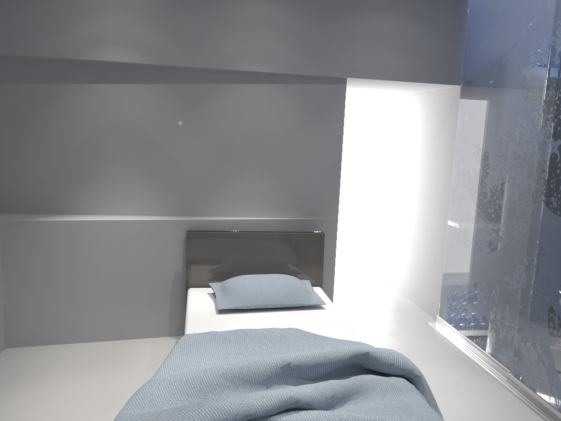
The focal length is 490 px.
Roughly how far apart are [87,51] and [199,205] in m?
1.32

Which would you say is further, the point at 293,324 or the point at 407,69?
the point at 407,69

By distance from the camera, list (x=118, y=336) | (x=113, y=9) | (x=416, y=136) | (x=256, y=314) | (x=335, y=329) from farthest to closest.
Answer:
(x=416, y=136), (x=118, y=336), (x=113, y=9), (x=256, y=314), (x=335, y=329)

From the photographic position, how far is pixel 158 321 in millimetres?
3637

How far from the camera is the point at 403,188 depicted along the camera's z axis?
4.98m

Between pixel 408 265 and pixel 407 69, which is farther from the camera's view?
pixel 408 265

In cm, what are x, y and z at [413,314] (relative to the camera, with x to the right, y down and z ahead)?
(120, 94, 437)

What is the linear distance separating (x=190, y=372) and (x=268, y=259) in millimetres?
1610

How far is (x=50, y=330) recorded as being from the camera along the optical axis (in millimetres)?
3437

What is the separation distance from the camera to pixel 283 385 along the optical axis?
2107mm

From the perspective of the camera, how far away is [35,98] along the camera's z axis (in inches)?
134

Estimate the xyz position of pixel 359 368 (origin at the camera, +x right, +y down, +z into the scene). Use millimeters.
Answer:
(370, 741, 2287)

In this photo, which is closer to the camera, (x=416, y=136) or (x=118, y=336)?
(x=118, y=336)

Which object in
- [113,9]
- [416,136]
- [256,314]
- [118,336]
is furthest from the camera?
[416,136]

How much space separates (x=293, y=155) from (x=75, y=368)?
212 cm

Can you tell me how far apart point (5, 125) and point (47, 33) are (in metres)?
0.71

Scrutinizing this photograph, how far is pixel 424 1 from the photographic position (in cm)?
374

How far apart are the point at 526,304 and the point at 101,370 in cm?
272

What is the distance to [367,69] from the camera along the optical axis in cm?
373

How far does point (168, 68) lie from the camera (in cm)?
352

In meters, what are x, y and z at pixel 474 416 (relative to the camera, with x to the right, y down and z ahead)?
(1.11, 1.18, 2.79)

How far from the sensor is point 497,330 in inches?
132

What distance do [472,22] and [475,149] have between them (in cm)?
99
